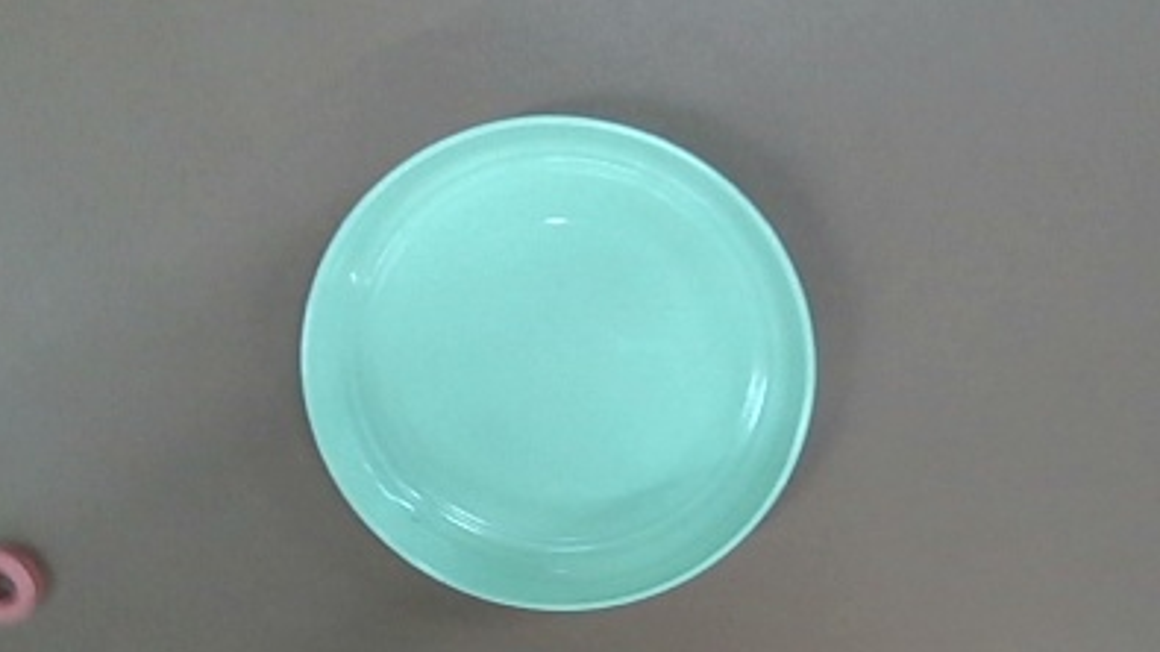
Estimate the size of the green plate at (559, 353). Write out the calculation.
True size ≈ 19.7 cm
Edge pixels: (303, 364), (814, 364)
Apparent size = 814 - 303 = 511 px
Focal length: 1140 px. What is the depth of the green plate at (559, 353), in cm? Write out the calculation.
Depth = focal length × true size / apparent size = 1140 × 19.7 / 511 = 43.9 cm
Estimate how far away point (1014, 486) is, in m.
0.494
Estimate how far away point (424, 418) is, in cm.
46.4
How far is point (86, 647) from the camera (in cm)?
49.4
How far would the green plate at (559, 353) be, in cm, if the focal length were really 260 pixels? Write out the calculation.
Depth = focal length × true size / apparent size = 260 × 19.7 / 511 = 10.0 cm
